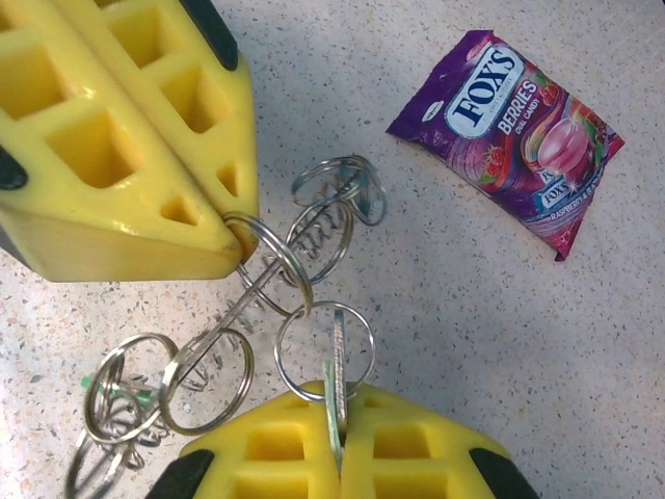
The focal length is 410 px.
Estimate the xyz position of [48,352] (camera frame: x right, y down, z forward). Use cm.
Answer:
(-14.9, 5.2, 20.9)

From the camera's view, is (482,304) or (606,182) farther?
(606,182)

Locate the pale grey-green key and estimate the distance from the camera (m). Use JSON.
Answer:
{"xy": [330, 398], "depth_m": 0.077}

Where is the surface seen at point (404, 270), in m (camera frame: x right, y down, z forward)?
(0.048, 0.012, 0.277)

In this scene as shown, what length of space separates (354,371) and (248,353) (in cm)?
6.7

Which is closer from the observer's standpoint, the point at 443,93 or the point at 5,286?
the point at 5,286

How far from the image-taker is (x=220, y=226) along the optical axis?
72mm

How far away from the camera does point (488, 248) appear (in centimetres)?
30.1

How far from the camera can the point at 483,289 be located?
0.955ft

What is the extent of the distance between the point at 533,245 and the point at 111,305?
0.293 meters

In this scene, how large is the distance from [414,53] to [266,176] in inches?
6.63

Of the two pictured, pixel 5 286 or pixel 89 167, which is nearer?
pixel 89 167

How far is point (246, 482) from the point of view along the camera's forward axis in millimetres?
59

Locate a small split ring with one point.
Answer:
(324,348)

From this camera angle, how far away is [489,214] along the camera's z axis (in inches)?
12.17

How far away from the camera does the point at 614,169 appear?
35.9cm

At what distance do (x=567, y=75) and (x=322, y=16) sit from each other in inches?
9.24

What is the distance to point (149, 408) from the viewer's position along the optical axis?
0.694 ft

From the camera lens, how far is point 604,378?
300 millimetres
